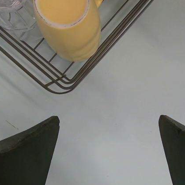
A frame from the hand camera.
**Question:** How far into the scene is the mug at (68,25), counting from the camera? Use cm. Answer in JSON.
**Answer:** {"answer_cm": 18.3}

**Question:** Is the mug at (68,25) found on the right side of the jaws from the camera's view? Answer in JSON.
**Answer:** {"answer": false}

